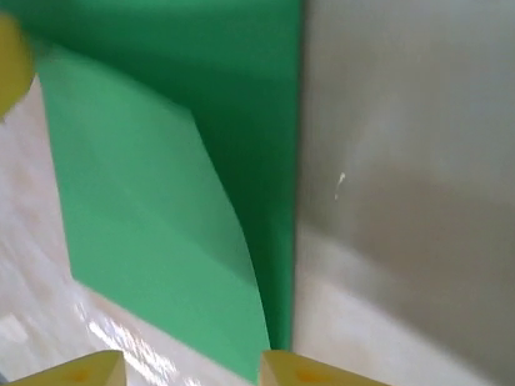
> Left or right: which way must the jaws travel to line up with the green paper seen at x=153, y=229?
Left
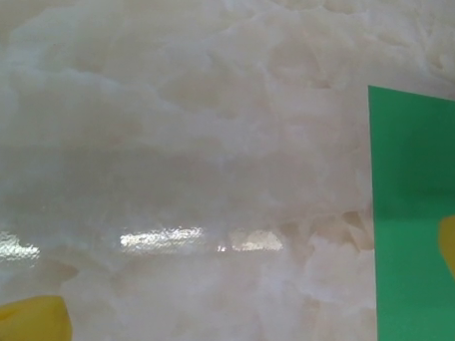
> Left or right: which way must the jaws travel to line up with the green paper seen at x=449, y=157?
Right
